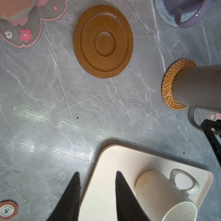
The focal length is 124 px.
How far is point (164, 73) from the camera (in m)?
0.27
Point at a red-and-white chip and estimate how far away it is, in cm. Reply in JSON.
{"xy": [6, 209], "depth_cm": 23.9}
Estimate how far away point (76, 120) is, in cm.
24.2
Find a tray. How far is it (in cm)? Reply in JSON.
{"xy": [117, 158], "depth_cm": 28.1}
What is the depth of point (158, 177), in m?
0.28
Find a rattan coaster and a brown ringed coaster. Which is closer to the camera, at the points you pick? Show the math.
Rattan coaster: pixel (172, 86), depth ~ 27.7 cm
Brown ringed coaster: pixel (103, 40), depth ~ 21.9 cm
Compare the depths: 21.9 < 27.7
Closer to the camera: brown ringed coaster
